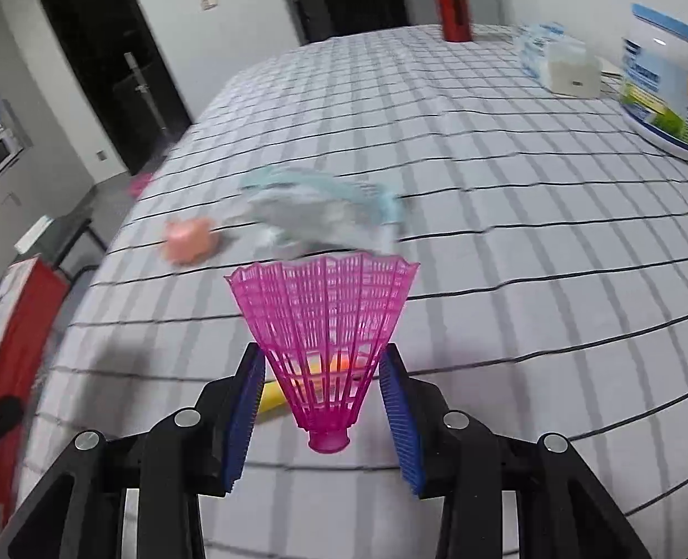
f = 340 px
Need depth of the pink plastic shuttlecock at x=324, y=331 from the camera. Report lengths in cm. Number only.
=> 10.7
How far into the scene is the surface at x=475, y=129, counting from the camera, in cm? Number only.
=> 30.4
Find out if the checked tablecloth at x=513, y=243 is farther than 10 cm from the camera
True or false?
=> true
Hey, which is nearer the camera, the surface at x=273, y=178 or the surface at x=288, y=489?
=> surface at x=288, y=489
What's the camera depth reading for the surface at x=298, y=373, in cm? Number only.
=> 10.7
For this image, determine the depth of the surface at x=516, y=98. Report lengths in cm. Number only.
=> 34.7
